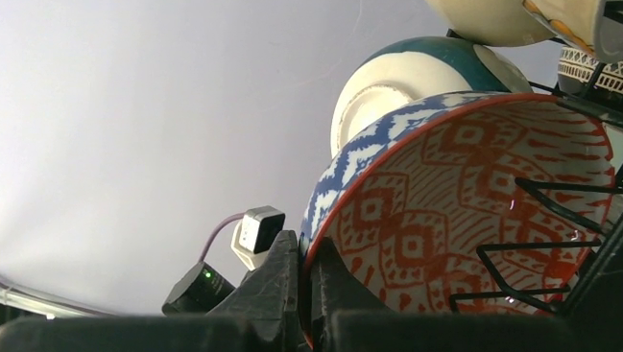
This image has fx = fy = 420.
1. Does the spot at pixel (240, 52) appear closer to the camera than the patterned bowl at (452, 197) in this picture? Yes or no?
No
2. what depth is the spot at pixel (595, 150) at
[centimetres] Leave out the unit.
13.9
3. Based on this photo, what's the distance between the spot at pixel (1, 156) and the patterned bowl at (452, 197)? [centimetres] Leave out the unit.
86.8
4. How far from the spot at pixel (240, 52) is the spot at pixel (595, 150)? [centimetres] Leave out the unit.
60.7
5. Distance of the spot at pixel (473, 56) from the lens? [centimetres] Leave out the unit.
19.7
